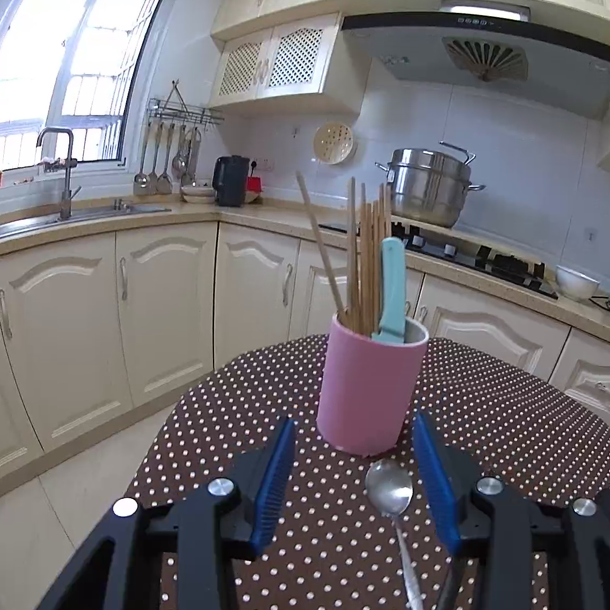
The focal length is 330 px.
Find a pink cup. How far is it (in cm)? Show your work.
Position in the image: (369, 379)
Endpoints: (323, 377), (412, 391)
Apparent span = √((412 - 323)² + (391 - 377)²) = 90 px
Actual span ≈ 7.4 cm
Distance from the camera = focal length · actual span / apparent span = 330 · 7.4 / 90 = 27.1 cm
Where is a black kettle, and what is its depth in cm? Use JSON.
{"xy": [231, 168], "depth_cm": 122.0}
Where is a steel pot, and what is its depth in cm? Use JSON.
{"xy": [428, 183], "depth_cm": 94.9}
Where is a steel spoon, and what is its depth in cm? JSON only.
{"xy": [386, 481], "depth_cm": 23.9}
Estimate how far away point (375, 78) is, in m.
1.198
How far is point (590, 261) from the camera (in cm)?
104.1
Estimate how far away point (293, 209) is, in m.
1.571
